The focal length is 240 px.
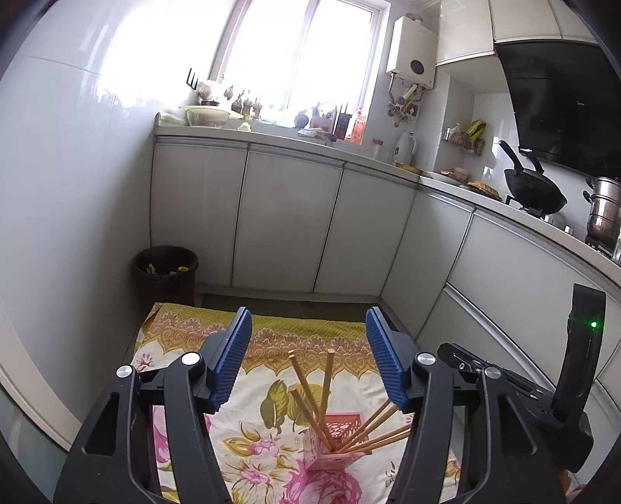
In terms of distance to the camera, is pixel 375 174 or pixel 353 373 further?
pixel 375 174

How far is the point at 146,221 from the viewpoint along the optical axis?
0.826 m

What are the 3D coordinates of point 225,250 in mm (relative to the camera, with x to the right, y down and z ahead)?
(-372, -14, 1003)

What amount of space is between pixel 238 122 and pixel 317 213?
25.56 inches

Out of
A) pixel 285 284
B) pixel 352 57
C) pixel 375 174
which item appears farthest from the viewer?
pixel 352 57

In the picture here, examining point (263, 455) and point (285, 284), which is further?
point (285, 284)

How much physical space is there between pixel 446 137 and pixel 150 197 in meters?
1.635

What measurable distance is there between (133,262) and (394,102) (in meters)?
1.739

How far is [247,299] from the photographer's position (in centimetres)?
114.2

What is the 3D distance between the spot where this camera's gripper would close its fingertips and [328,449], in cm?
28.9

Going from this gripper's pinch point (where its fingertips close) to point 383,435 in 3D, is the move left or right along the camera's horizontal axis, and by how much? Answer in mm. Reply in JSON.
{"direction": "right", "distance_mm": 94}

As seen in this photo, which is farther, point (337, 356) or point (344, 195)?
point (344, 195)

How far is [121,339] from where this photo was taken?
60.4cm

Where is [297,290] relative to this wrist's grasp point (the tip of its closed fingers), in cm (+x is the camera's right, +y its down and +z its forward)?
(-6.6, 14.5, 104.9)

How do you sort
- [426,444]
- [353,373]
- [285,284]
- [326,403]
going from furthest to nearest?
[285,284] → [353,373] → [326,403] → [426,444]

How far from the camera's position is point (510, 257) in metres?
0.578

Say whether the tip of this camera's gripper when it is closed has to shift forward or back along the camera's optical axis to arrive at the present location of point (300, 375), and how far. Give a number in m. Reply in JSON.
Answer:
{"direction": "forward", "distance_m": 0.144}

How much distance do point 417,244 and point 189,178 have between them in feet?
3.447

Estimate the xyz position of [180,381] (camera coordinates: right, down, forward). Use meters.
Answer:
(-0.045, 0.044, 0.066)

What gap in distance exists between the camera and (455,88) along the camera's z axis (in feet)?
3.583

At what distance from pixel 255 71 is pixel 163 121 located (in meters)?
0.873

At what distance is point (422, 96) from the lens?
1.330 meters

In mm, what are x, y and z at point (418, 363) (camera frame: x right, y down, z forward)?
(41, 42, 78)

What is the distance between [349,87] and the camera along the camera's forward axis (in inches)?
54.08

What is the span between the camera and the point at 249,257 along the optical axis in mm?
1044

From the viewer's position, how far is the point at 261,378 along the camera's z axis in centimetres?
42.7

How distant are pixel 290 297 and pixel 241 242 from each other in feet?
1.269
